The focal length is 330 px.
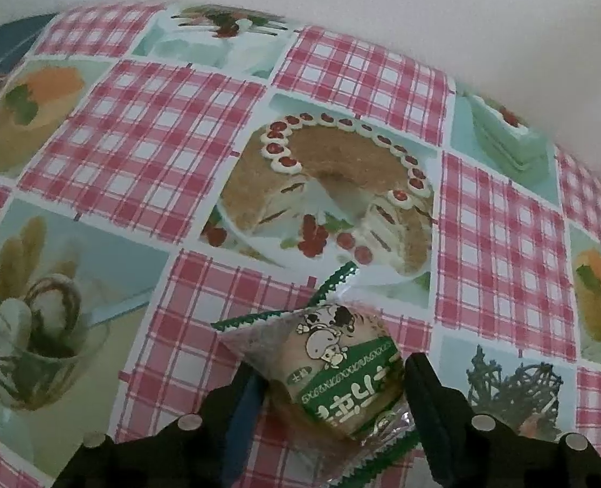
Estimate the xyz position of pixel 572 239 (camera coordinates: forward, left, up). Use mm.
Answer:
(201, -216, 9)

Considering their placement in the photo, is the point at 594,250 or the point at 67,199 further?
the point at 594,250

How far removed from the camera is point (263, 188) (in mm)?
168

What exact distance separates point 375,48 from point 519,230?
0.574ft

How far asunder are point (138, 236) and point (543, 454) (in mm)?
172

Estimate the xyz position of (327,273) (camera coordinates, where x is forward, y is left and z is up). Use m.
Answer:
(0.150, -0.012, -0.014)

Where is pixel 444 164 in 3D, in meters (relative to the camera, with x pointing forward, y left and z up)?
(0.200, -0.093, 0.054)

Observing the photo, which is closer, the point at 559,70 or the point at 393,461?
the point at 393,461

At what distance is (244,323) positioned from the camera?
0.414ft

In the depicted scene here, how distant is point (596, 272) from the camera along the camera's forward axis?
0.638 ft

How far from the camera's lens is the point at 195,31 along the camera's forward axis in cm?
20.7

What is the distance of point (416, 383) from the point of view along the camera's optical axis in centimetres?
9.3

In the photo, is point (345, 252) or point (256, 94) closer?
point (345, 252)

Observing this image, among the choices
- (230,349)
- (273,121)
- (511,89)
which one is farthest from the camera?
(511,89)

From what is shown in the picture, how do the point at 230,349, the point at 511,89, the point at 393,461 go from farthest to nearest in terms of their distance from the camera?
the point at 511,89 → the point at 230,349 → the point at 393,461

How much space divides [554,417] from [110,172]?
289mm

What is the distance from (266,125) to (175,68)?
88 millimetres

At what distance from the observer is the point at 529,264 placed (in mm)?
180

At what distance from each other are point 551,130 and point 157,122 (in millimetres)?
356

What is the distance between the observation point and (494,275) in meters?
0.169

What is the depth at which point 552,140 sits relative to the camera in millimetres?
238

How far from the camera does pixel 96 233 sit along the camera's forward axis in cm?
13.9

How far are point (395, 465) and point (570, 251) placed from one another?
210 millimetres
